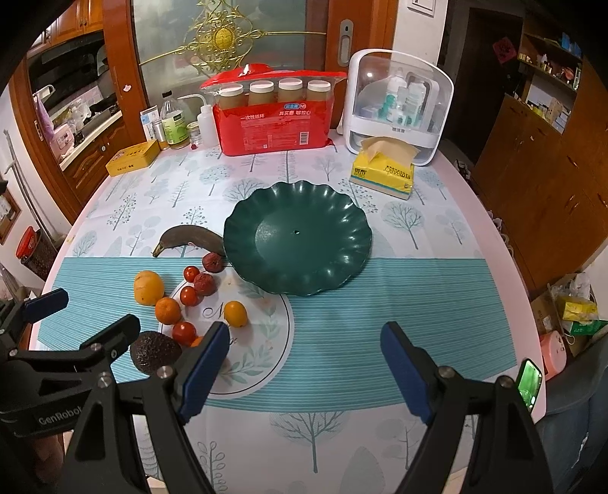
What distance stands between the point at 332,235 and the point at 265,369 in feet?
0.772

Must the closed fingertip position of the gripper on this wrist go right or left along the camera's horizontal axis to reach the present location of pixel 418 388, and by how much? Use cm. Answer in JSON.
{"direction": "right", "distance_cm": 4.3}

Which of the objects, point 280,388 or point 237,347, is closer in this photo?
point 280,388

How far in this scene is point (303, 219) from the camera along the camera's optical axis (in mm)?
407

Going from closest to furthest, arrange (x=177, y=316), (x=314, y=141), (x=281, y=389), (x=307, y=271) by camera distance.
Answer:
(x=281, y=389)
(x=177, y=316)
(x=307, y=271)
(x=314, y=141)

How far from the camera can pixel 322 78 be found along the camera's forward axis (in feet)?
1.365

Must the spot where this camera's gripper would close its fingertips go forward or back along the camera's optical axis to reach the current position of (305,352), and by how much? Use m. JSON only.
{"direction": "forward", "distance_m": 0.156}

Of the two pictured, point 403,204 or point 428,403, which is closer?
point 428,403

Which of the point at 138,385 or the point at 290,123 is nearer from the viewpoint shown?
the point at 138,385

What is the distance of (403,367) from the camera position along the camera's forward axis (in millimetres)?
88

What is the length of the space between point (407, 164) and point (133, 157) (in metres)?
0.753

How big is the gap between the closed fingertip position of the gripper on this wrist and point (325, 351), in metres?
0.179

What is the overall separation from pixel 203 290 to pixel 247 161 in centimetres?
36.6

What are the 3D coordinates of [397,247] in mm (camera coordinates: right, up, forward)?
(163, 25, 388)

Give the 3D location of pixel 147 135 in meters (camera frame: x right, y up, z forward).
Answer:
(-0.536, 0.429, 0.568)

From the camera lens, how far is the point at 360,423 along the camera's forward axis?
23.1 centimetres

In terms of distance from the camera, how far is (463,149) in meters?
2.057

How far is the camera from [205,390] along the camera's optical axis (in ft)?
0.266

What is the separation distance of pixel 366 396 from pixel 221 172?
53.6cm

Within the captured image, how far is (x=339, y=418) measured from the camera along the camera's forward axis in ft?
0.773

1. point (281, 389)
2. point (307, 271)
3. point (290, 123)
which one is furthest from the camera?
point (290, 123)

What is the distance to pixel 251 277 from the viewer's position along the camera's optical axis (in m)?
0.321

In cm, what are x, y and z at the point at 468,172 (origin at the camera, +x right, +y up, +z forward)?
(162.4, 88.2, 176.3)

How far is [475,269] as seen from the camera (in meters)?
0.365

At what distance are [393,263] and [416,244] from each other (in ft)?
0.237

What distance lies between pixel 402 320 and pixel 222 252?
0.291 metres

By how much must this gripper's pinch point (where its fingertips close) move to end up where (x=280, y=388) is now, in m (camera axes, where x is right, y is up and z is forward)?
(-0.032, -0.122, 0.128)
